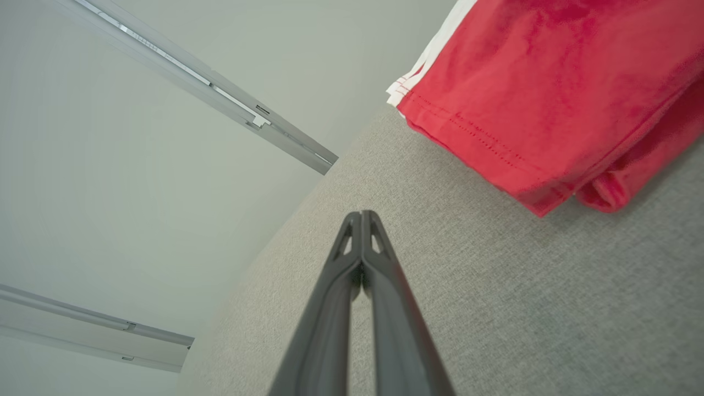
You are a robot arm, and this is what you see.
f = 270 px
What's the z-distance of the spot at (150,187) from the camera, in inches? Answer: ~26.2 in
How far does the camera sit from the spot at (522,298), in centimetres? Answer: ~14.0 cm
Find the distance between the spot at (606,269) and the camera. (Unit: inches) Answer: ~4.7 in
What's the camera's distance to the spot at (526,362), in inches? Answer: ~5.0 in
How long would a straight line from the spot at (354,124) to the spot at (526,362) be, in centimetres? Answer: ~60.0 cm
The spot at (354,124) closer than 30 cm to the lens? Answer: No
